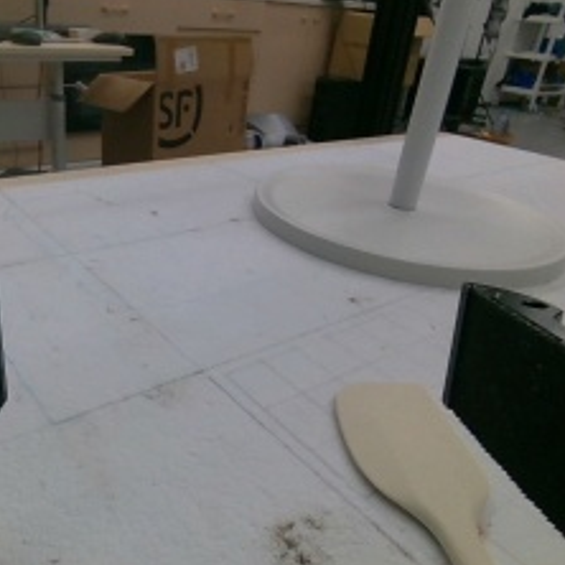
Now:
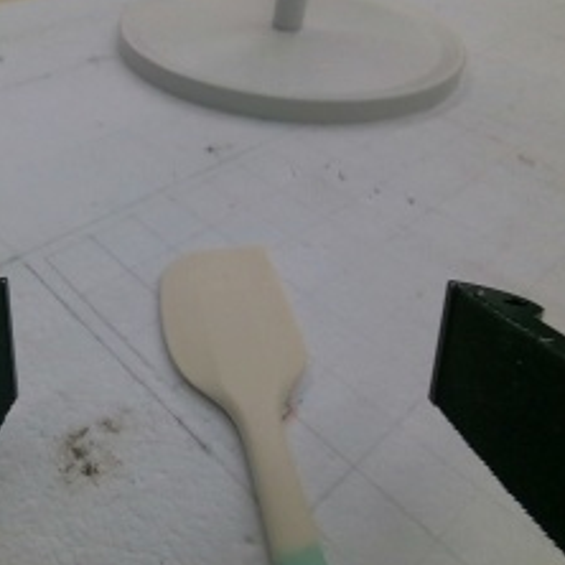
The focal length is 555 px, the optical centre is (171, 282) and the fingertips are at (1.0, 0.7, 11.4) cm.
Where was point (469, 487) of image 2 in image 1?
out of view
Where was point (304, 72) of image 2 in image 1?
[425, 244]
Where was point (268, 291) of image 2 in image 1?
[436, 422]
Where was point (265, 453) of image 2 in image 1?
[470, 563]
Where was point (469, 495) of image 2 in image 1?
out of view
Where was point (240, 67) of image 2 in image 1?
[368, 235]
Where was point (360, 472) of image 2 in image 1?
out of view
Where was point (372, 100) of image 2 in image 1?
[495, 271]
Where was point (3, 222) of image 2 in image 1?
[183, 342]
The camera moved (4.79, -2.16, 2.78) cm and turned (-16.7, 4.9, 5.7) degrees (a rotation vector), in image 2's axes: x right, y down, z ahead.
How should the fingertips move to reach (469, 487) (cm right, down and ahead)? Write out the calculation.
Match in image 1: out of view, so can't triangulate
Depth ~ 13.9 cm
Right of the camera ~ 7.6 cm
Down from the camera ~ 5.2 cm
From the fingertips = (right, down, depth) - fingertips = (7.6, 5.2, 13.9) - (1.0, 0.7, 11.4) = (6.6, 4.5, 2.5) cm
Between the fingers? no
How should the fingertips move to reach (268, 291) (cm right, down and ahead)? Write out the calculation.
Match in image 1: (436, 422)
Lens distortion: small
Corrected for the turn = (436, 422) rotated by (16.7, -4.9, -5.7) degrees = (378, 233)
Parallax in x = 378 - 268 = 110 px
Pixels from centre = 378 - 171 = 207 px
Depth = (focal length * move right - pixels from centre * move ahead) / parallax = (555 * 4.79 - 207 * 2.78) / 110 = (2658.45 - 575.46) / 110 = 2082.99 / 110 = 18.9 cm
Right of the camera = (x - centre x) * depth / focal length = (268 - 171) * 18.9 / 555 = 3.3 cm
Down from the camera = (y - centre y) * depth / focal length = (291 - 282) * 18.9 / 555 = 0.3 cm
From the fingertips = (right, down, depth) - fingertips = (3.3, 0.3, 18.9) - (1.0, 0.7, 11.4) = (2.3, -0.4, 7.5) cm
Between the fingers? no
